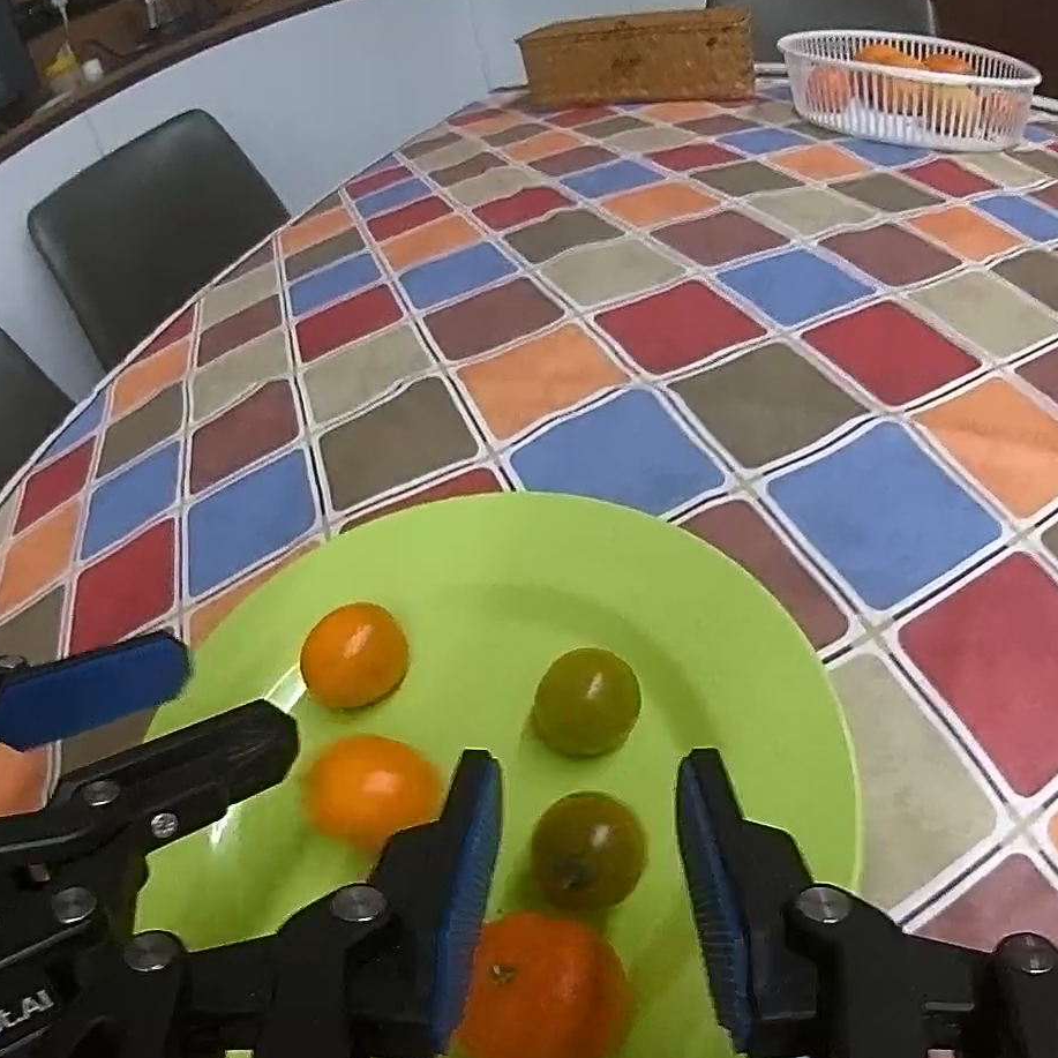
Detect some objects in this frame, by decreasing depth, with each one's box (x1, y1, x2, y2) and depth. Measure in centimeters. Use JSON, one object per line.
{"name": "dark gray chair", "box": [28, 110, 290, 368], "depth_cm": 75.8}
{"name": "brown woven basket", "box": [518, 7, 755, 106], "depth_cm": 58.8}
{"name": "white plastic basket", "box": [778, 30, 1042, 151], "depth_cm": 45.2}
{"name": "orange fruit", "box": [299, 602, 408, 711], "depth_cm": 20.2}
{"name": "green round fruit", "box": [532, 648, 640, 758], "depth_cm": 18.2}
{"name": "orange fruit", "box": [302, 735, 444, 851], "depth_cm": 17.1}
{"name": "green round fruit", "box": [531, 791, 647, 911], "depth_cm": 15.2}

